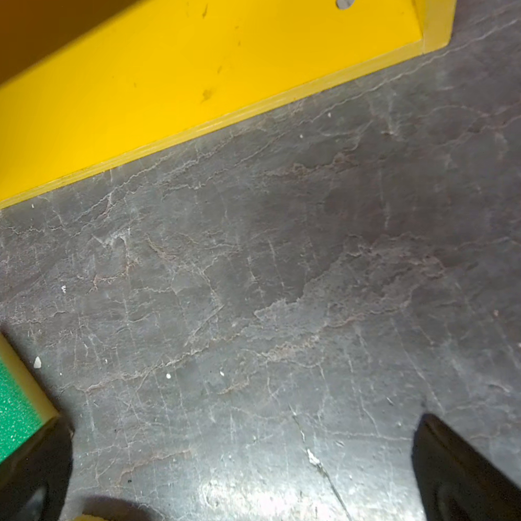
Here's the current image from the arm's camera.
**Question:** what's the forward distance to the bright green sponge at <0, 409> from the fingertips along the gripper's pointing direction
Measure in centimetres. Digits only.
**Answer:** 11.6

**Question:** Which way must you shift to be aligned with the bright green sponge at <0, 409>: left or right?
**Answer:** left

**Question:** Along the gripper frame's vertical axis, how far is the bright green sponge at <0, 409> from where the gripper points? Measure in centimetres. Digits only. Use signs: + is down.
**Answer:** 13.1

